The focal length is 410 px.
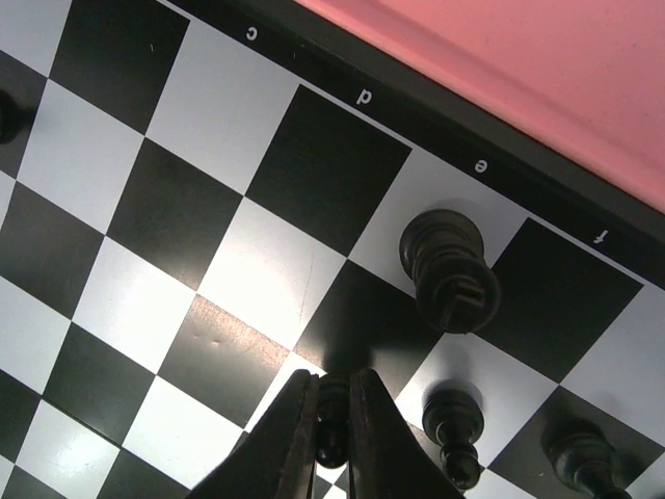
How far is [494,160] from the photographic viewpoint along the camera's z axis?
0.310ft

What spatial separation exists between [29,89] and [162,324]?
7.5cm

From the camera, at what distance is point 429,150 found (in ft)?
0.32

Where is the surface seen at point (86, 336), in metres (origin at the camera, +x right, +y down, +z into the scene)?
(-0.077, 0.027, 0.126)

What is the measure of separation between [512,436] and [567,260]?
5.0 centimetres

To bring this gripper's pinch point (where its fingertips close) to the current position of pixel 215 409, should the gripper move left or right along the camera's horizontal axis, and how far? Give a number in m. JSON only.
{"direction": "left", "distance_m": 0.037}

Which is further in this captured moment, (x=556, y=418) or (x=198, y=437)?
(x=198, y=437)

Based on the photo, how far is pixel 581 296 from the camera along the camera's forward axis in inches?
3.85

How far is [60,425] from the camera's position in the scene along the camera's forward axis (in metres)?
0.14

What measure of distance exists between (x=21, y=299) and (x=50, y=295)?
1.1 cm

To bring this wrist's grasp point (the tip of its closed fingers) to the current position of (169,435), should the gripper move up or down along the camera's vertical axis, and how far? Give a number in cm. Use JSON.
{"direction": "down", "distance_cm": 2.5}

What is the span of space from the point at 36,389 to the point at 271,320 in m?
0.09

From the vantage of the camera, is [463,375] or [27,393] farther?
[27,393]

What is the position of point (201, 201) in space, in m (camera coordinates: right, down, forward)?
(-0.036, -0.013, 0.110)

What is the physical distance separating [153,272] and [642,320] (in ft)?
0.42

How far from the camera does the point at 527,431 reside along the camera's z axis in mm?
108

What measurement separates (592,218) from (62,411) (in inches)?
6.58

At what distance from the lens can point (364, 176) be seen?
0.330ft

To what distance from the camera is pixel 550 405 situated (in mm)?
105

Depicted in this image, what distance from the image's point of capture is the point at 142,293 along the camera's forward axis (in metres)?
0.12

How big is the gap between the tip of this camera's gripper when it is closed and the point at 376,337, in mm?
20

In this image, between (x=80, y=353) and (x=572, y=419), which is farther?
(x=80, y=353)

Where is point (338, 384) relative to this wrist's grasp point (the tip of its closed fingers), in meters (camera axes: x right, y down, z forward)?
(0.000, -0.001, 0.004)

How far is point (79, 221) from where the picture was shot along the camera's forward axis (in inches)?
4.62

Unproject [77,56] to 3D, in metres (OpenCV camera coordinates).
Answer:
(-0.068, -0.051, 0.107)
